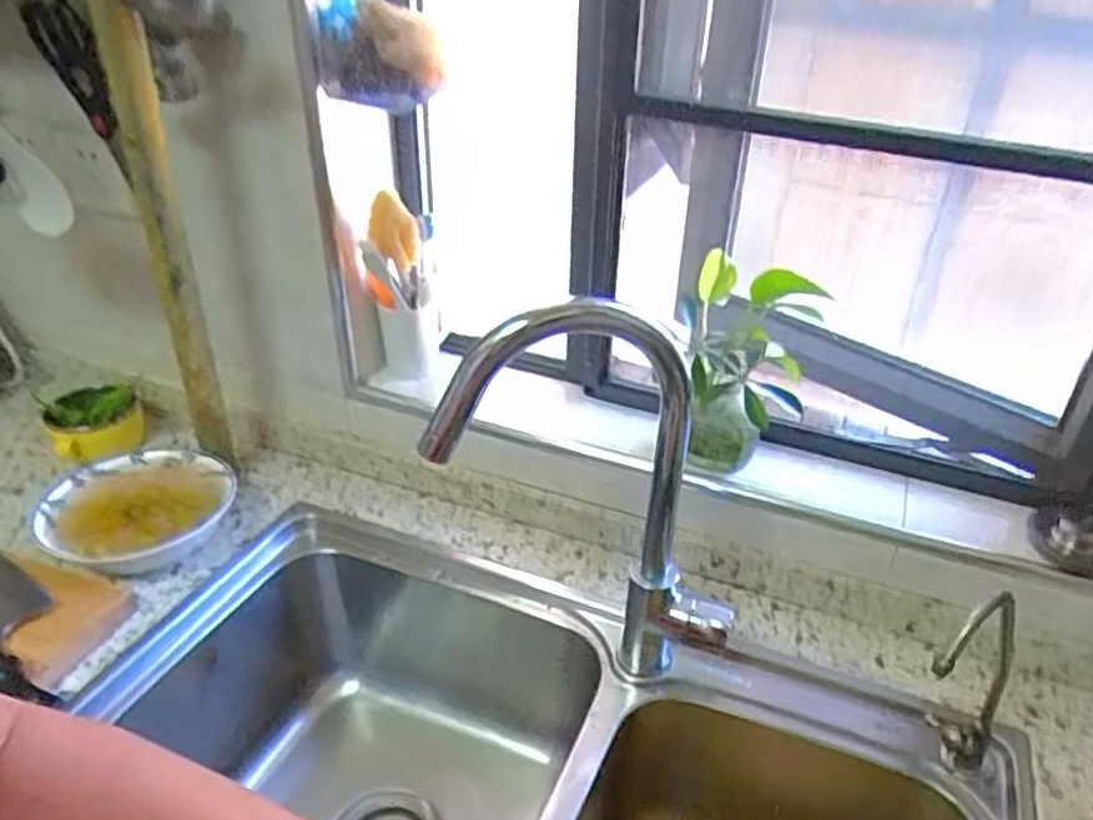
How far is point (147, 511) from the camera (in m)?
0.774
